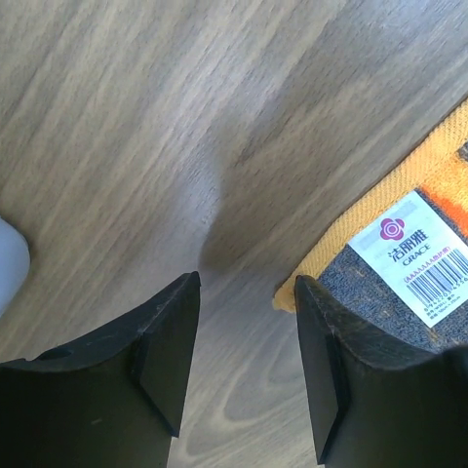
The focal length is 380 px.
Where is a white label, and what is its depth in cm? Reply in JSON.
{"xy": [426, 263], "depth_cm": 14.5}
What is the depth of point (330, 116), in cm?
13.1
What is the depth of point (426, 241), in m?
0.142
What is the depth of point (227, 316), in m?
0.167
